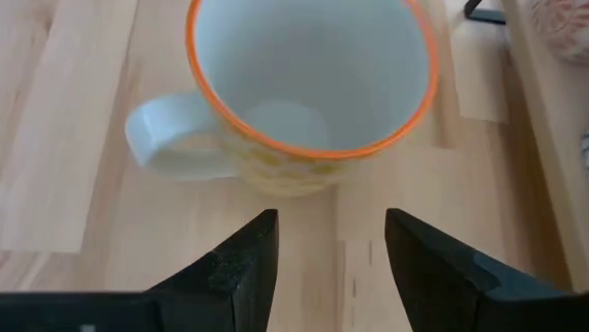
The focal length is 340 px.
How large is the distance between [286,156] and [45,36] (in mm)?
197

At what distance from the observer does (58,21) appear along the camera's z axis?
210 millimetres

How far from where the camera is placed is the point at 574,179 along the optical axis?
0.591ft

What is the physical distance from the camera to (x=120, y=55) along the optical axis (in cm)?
20.9

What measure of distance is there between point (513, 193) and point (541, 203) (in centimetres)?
2.2

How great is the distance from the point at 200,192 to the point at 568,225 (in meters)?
0.204

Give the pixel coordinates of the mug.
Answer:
[312,79]

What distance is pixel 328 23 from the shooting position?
0.142m

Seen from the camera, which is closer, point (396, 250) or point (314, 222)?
point (396, 250)

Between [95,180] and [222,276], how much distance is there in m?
0.155

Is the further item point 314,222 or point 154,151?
point 314,222

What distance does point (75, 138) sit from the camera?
0.190m

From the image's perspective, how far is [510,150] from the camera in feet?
0.765

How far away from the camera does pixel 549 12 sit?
198 millimetres

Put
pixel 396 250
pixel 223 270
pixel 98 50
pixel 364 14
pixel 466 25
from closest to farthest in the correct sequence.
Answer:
pixel 223 270 → pixel 396 250 → pixel 364 14 → pixel 98 50 → pixel 466 25

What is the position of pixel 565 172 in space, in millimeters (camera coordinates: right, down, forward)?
(153, 4, 181)

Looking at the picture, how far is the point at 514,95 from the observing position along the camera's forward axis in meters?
0.249

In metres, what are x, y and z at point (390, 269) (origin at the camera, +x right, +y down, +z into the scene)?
(0.056, 0.061, 0.194)
